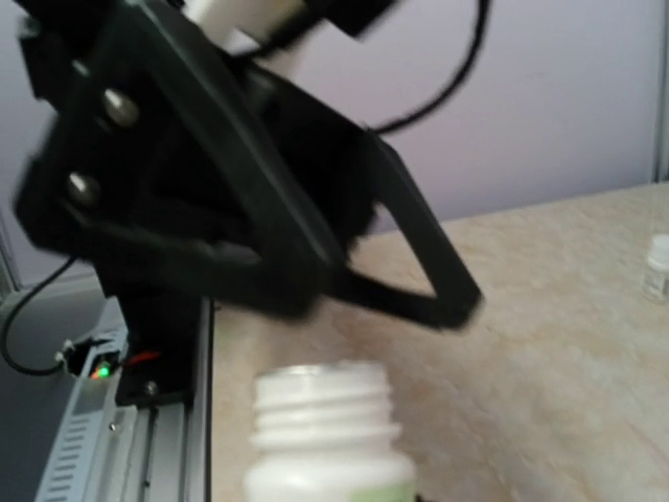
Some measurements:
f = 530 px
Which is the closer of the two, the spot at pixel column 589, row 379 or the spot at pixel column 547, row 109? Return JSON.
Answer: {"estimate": "spot at pixel column 589, row 379"}
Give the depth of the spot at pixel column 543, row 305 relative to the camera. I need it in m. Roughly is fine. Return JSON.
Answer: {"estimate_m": 0.50}
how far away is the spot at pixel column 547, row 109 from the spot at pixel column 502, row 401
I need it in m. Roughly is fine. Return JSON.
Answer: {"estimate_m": 0.51}
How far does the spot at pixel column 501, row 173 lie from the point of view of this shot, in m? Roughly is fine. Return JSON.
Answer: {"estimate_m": 0.76}
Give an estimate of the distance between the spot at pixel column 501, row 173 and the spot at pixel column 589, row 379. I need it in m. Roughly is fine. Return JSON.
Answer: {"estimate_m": 0.43}
